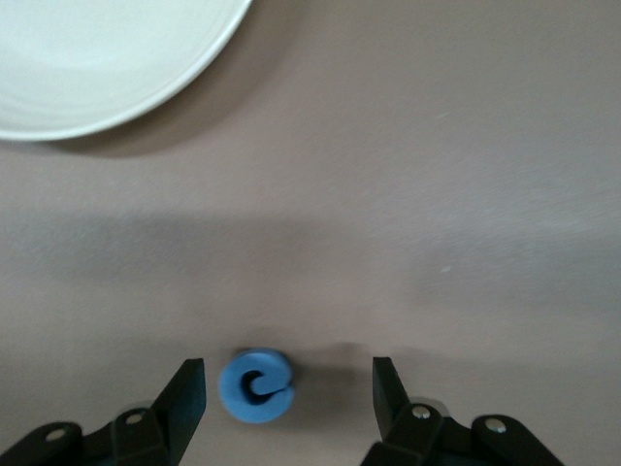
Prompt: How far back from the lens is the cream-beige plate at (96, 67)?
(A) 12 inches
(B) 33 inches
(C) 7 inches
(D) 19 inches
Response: C

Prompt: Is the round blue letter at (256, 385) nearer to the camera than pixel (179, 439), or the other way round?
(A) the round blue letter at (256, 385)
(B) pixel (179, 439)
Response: B

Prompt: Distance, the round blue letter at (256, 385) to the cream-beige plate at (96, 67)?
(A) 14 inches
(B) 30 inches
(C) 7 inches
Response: C

